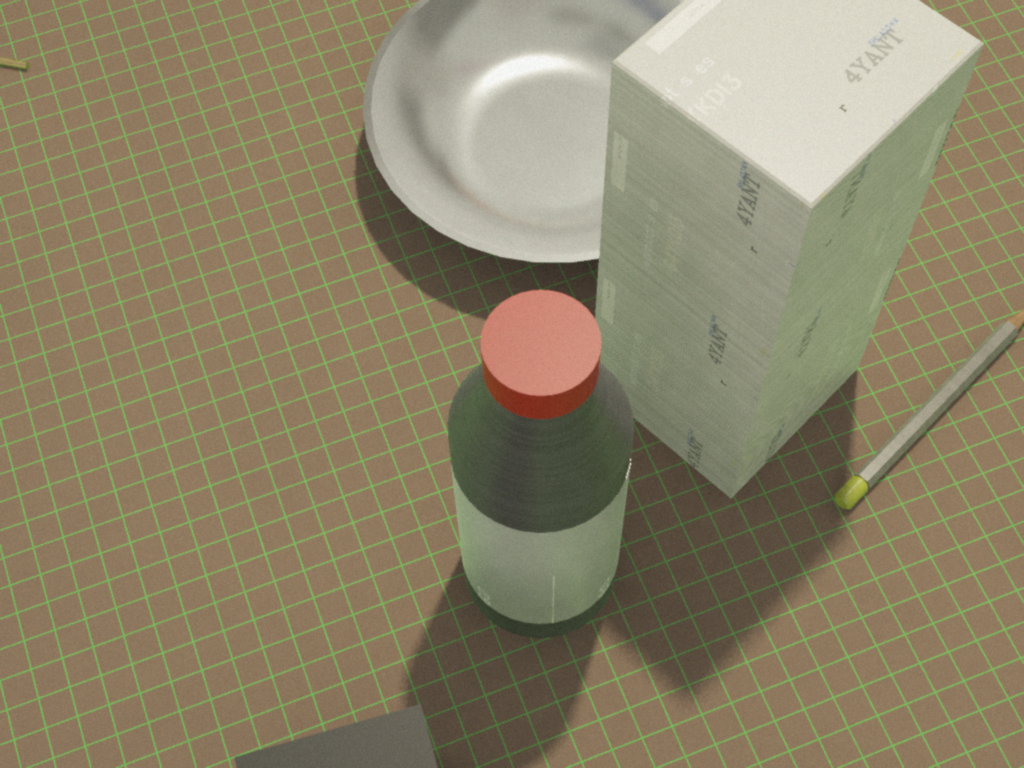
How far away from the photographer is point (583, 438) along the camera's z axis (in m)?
0.405

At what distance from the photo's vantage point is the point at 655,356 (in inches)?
19.68

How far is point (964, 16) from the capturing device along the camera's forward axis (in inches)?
24.81

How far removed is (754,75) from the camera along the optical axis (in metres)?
0.394

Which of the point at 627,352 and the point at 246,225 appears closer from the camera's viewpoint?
the point at 627,352

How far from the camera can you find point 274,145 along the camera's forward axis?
0.606 meters

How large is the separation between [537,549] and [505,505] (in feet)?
0.094

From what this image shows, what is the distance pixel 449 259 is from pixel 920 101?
229 millimetres

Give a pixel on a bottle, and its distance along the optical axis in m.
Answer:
(540, 467), 0.406 m

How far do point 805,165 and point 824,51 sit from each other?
0.119 feet

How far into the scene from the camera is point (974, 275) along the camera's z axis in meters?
0.574

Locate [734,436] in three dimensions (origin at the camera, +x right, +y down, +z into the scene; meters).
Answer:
(0.071, 0.017, 0.497)

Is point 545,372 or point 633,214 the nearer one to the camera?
point 545,372

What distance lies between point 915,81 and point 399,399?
0.230 m

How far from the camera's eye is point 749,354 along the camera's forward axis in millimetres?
451

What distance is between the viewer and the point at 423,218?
55.3cm

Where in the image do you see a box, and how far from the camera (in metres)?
(763, 208), 0.392 metres

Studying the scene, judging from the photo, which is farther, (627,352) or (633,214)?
(627,352)

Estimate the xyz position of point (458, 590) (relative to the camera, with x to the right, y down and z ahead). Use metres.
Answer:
(-0.018, 0.069, 0.520)
